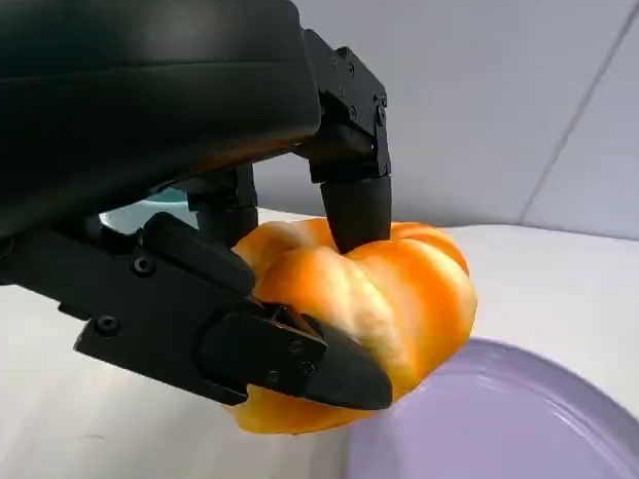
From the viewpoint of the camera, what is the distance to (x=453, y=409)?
0.265 meters

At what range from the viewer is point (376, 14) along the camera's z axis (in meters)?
0.363

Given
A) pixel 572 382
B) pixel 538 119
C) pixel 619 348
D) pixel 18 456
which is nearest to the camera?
pixel 18 456

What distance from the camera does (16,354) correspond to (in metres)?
0.254

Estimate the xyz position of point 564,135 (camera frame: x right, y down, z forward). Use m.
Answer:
(0.264, -0.113, 0.428)

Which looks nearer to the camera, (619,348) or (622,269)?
(619,348)

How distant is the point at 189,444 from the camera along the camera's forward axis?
223 mm

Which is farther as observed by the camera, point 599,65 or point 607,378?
point 599,65

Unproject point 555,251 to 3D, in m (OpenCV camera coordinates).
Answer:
(0.275, 0.014, 0.466)

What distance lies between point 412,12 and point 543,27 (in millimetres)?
124

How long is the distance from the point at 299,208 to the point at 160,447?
30.6 centimetres

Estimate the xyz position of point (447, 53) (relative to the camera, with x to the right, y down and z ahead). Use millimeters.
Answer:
(121, -178, 381)

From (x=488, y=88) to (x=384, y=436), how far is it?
339mm

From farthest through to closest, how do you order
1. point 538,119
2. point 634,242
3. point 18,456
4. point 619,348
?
point 634,242 > point 538,119 > point 619,348 > point 18,456

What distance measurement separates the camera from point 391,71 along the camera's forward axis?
1.291 feet

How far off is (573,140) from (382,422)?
0.373 m

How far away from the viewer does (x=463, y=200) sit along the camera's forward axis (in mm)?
478

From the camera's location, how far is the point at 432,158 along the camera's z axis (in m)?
0.448

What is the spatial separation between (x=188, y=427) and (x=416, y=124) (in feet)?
1.141

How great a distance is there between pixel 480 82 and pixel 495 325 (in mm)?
237

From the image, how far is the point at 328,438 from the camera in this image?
0.782 feet

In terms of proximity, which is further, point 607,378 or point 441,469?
point 607,378

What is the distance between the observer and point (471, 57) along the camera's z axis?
1.254 feet
